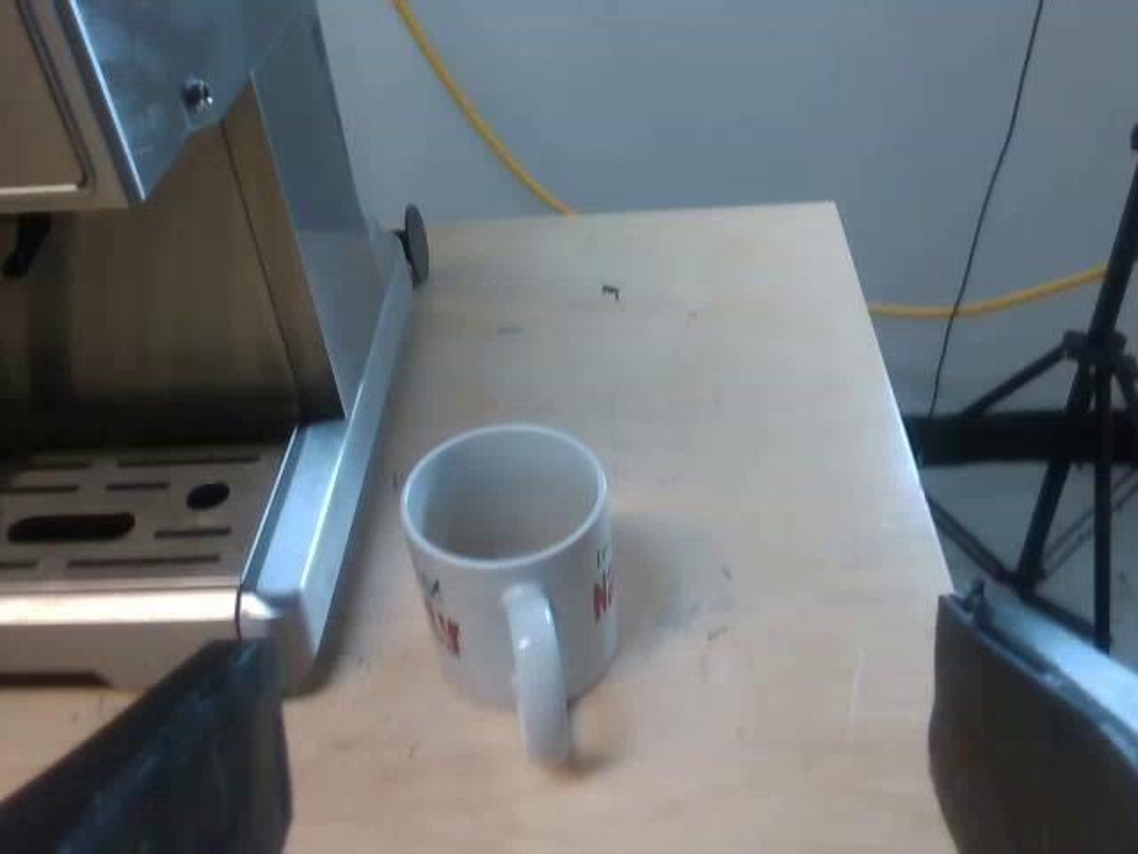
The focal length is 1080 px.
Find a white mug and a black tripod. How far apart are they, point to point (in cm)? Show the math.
White mug: pixel (512, 577), depth ≈ 40.1 cm
Black tripod: pixel (1067, 427), depth ≈ 126.3 cm
Offset in the image plane ≈ 58.7 cm
Depth offset = 126.3 - 40.1 = 86.2 cm
Straight-line distance = √(offset in the image plane² + depth offset²) = √(58.7² + 86.2²) = 104.3 cm
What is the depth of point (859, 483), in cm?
55.5
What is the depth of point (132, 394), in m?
0.528
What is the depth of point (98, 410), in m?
0.535
